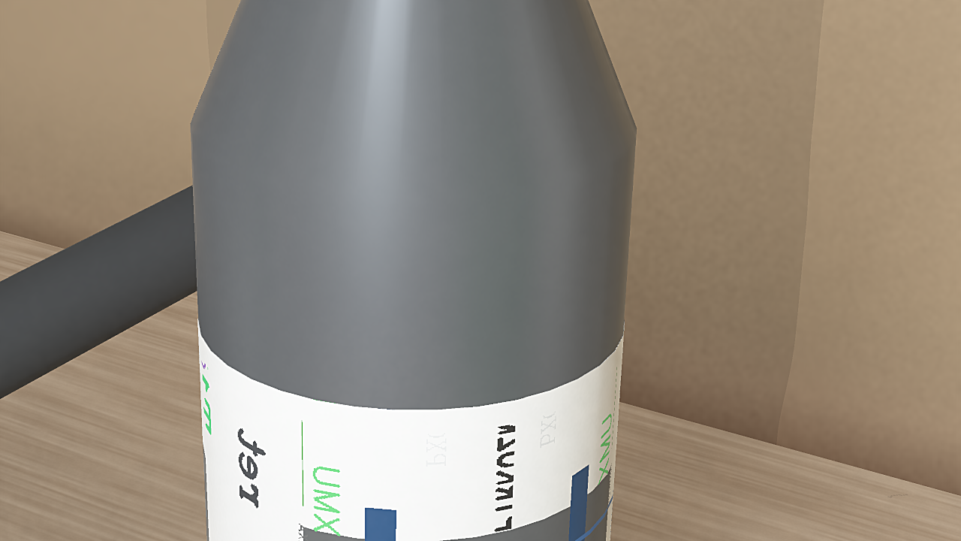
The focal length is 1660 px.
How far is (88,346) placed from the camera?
1.168 feet

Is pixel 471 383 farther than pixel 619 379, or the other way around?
pixel 619 379

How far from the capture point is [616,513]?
0.527 m

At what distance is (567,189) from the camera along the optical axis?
0.259 m

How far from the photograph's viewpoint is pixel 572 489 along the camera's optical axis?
284 millimetres

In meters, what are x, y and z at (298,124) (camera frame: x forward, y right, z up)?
(0.254, -0.028, 0.022)

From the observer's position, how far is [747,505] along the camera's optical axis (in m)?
0.534

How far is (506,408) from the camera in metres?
0.268

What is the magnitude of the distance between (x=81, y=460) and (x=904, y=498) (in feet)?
0.886

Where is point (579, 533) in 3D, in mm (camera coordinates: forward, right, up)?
(290, 17, -46)

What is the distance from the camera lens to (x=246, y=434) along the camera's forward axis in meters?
0.277

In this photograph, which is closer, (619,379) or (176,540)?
(619,379)

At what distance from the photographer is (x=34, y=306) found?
0.344 m

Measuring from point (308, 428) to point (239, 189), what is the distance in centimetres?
4.0

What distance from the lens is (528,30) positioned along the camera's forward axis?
256 mm

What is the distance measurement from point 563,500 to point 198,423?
31.3cm

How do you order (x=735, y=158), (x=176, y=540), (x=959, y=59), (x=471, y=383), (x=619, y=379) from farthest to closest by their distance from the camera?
(x=735, y=158), (x=959, y=59), (x=176, y=540), (x=619, y=379), (x=471, y=383)

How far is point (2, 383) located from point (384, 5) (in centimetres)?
13.8

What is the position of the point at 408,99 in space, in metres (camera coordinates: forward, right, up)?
(0.250, -0.011, 0.026)

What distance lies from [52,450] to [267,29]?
33.0 cm

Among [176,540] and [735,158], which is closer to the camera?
[176,540]

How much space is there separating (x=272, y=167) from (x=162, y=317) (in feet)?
1.355

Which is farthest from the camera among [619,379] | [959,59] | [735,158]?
[735,158]
